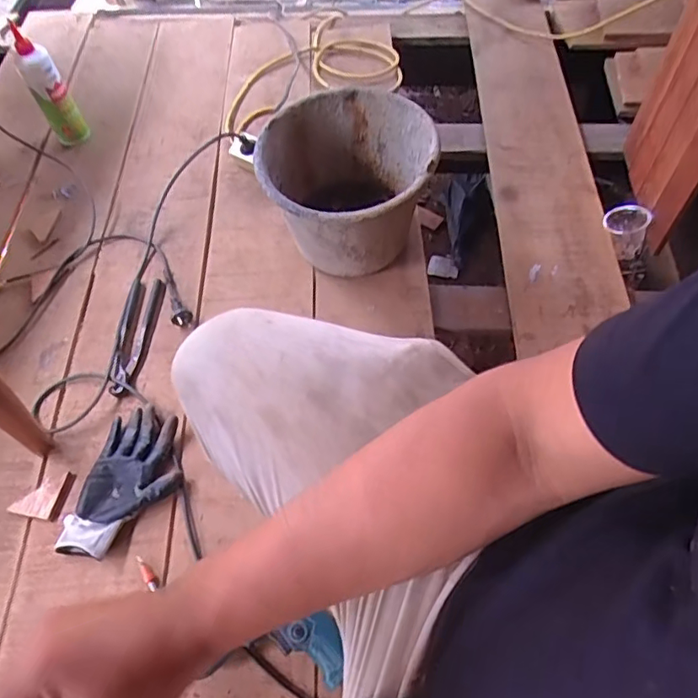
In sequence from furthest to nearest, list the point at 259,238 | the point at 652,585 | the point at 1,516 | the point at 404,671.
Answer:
the point at 259,238
the point at 1,516
the point at 404,671
the point at 652,585

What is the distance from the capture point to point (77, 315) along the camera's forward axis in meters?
0.931

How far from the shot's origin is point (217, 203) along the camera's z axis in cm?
103.6

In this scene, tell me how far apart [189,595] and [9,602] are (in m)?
0.558

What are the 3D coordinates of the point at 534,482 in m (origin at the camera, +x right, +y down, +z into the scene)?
(0.104, 0.075, 0.308)

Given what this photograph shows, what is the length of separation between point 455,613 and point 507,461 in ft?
0.386

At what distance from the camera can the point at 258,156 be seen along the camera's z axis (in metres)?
0.835

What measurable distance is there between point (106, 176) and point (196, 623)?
1031 millimetres

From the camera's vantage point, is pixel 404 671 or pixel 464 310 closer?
pixel 404 671

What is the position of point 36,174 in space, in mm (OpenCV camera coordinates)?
(-608, -339, 1067)

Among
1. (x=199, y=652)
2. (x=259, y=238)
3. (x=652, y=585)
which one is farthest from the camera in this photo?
(x=259, y=238)

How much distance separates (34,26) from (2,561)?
4.441 feet

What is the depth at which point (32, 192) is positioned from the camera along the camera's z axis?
3.499 ft

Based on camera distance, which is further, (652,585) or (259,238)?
(259,238)

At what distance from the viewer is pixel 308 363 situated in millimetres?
429

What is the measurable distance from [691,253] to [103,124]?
3.879 feet

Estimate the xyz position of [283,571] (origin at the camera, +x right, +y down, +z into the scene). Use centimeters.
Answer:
(-3.6, 12.2, 30.2)

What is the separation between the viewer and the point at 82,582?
27.86 inches

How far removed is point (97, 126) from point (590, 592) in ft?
4.283

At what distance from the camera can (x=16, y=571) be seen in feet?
2.371

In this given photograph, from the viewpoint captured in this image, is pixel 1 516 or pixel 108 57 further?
pixel 108 57

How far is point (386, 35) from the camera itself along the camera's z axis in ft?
4.376

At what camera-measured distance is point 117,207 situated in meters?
1.062
